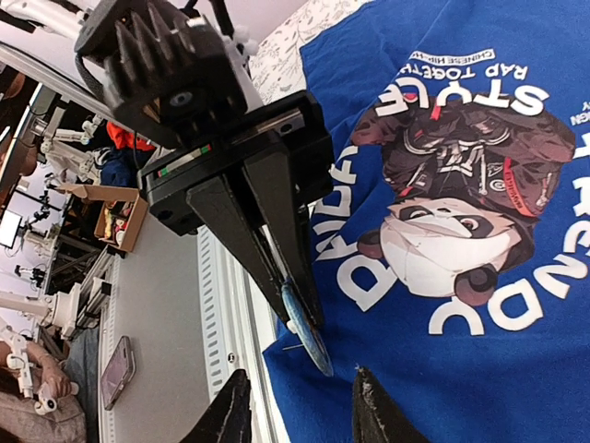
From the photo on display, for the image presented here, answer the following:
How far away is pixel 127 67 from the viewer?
0.212 feet

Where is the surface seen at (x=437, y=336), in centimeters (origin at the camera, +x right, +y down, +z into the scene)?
(7.1, 5.9, 14.1)

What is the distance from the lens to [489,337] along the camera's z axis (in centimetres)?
13.0

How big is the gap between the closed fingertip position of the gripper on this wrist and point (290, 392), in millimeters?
34

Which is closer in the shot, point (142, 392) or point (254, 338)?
point (254, 338)

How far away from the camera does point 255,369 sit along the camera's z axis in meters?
0.268

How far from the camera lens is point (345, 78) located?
33.6 centimetres

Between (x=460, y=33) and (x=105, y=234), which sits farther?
(x=105, y=234)

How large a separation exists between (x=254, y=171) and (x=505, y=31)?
27.3 centimetres

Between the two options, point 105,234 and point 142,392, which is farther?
point 105,234

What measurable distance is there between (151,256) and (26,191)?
3502mm

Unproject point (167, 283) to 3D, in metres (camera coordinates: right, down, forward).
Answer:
(-0.194, 0.096, 0.439)

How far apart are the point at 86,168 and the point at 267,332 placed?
3.932 ft

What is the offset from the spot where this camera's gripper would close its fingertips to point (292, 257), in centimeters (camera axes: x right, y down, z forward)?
(-0.3, -3.7, 3.5)

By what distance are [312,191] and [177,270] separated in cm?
32.3

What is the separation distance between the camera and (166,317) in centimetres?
40.8

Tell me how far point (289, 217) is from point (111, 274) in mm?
713

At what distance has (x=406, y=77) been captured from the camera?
9.73 inches

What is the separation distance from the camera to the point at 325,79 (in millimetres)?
361

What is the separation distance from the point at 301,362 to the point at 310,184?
9.7cm

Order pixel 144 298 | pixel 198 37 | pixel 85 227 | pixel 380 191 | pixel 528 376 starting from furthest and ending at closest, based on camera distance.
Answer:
pixel 85 227
pixel 144 298
pixel 380 191
pixel 528 376
pixel 198 37

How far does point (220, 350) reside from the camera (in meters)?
0.307

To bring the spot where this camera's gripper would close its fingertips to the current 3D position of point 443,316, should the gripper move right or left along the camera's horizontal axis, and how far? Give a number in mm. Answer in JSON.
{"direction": "right", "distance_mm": 74}

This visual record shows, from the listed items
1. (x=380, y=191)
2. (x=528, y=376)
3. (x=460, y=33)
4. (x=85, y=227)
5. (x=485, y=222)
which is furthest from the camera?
(x=85, y=227)

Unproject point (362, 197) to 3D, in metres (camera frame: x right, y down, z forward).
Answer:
(0.046, -0.015, 0.218)

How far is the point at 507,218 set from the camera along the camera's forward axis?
0.163 m

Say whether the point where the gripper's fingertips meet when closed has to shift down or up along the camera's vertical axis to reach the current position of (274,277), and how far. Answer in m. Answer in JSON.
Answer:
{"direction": "up", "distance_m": 0.029}
